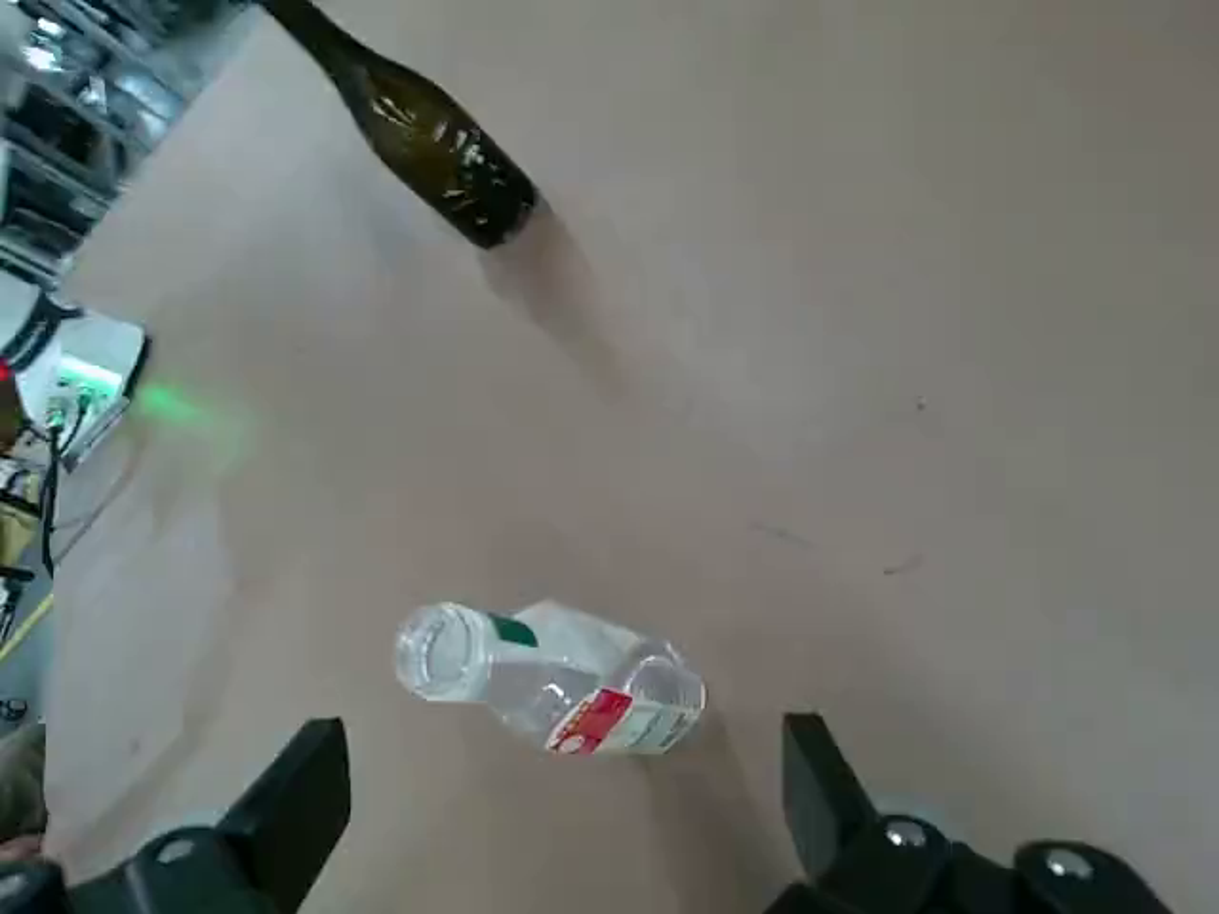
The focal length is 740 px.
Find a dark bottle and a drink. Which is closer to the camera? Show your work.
Dark bottle: at (412, 124), depth: about 62.4 cm
Drink: at (578, 684), depth: about 32.3 cm
Compare the depths: 32.3 < 62.4
Closer to the camera: drink
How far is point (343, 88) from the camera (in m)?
0.603
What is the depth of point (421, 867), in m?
0.504
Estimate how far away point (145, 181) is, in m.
1.494
